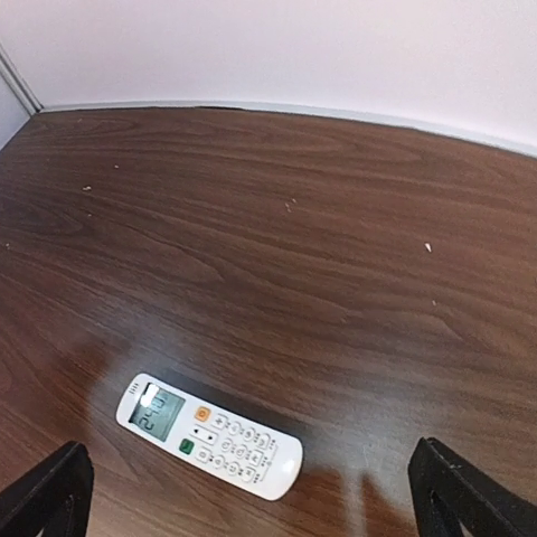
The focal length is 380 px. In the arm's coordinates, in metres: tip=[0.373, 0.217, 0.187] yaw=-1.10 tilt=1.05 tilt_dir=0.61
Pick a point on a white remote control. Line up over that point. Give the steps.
White remote control: pixel (256, 458)
Spot straight below the gripper: (311, 487)
Gap right in the image ≈ -0.032 m
Gap up in the image ≈ 0.022 m
Image right, in the arm's axes = (cos(yaw), sin(yaw)) = (cos(-1.10), sin(-1.10)) = (0.454, -0.891)
Image up, in the arm's axes = (-sin(yaw), cos(yaw)) = (0.891, 0.454)
Move = gap right × image right + gap up × image up = -0.032 × (0.454, -0.891) + 0.022 × (0.891, 0.454) = (0.005, 0.039) m
Goal = tip + move = (0.373, 0.217) + (0.005, 0.039) = (0.378, 0.256) m
Length of the move = √(0.005² + 0.039²) = 0.039 m
Already lined up (within 0.02 m)? 0.039 ≥ 0.02, so no
